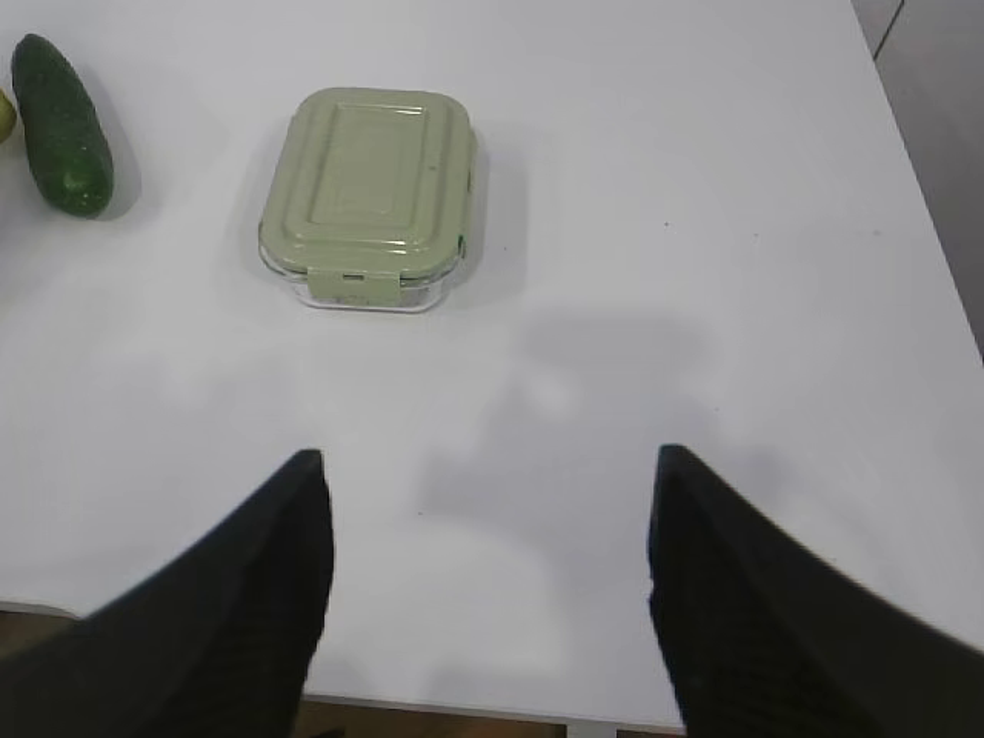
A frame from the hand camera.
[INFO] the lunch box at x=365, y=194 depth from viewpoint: 39.0 centimetres.
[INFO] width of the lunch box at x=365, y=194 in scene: 10.6 centimetres.
